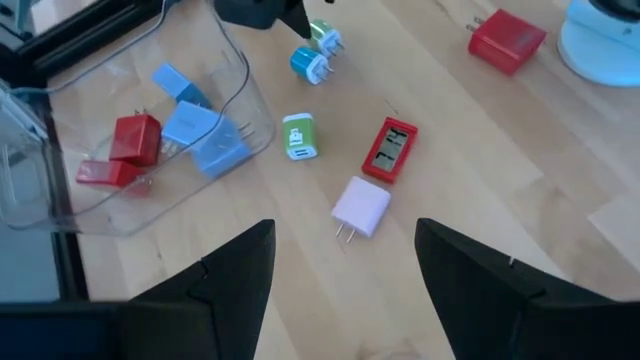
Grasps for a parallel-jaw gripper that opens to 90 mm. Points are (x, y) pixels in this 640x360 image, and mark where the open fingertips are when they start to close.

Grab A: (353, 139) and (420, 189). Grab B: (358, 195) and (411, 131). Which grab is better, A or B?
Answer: A

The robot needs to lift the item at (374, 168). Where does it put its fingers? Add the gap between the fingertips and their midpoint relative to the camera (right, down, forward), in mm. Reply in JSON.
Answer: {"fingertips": [[365, 143], [416, 163]], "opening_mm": 57, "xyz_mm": [74, -26, 337]}

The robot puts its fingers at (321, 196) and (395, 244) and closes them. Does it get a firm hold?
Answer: Yes

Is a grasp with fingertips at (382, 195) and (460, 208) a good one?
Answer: No

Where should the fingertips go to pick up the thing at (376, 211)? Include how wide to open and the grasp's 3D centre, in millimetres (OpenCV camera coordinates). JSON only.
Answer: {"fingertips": [[334, 195], [391, 224]], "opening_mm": 63, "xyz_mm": [43, 31, 320]}

